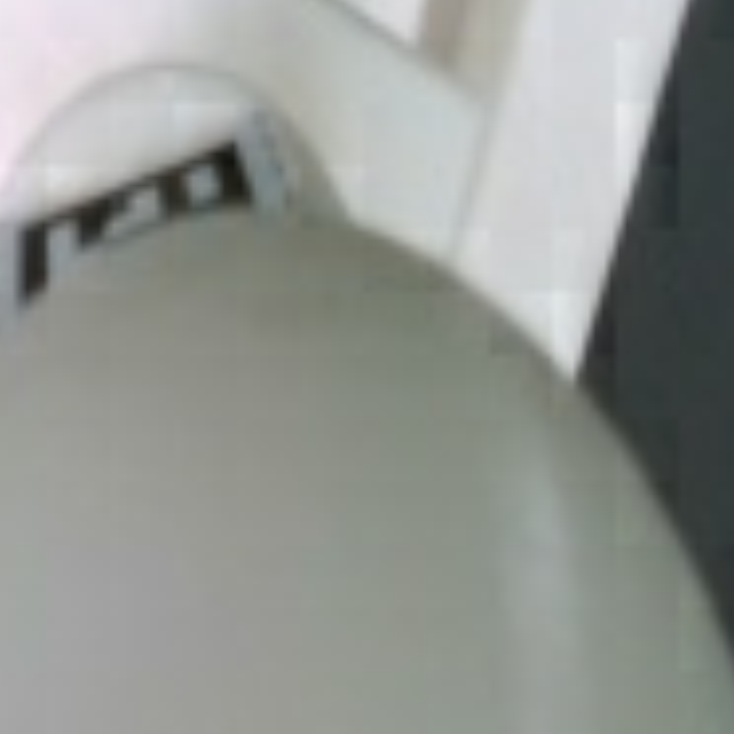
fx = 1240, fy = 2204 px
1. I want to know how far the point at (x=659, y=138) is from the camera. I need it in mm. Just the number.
213
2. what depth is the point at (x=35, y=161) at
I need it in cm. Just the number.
11.2
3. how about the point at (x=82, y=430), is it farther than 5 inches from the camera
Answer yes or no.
no
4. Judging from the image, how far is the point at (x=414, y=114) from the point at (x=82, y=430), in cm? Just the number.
7.3
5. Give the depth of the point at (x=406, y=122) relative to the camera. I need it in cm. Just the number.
13.6
